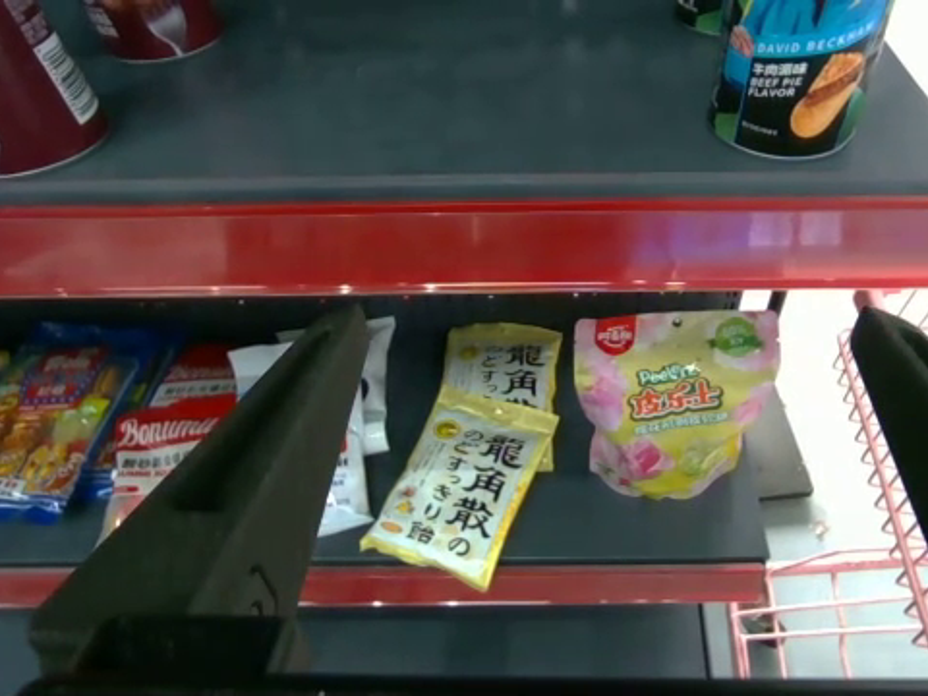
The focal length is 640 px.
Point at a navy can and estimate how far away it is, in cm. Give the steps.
Location: (803, 45)
Edge pixels: (722, 60), (867, 85)
Size in the image = √((867 - 722)² + (85 - 60)²) = 147 px
Physical size ≈ 6.1 cm
Depth = focal length × physical size / size in the image = 640 × 6.1 / 147 = 26.6 cm
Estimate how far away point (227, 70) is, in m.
0.350
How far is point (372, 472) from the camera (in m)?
0.674
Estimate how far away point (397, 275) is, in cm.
27.8
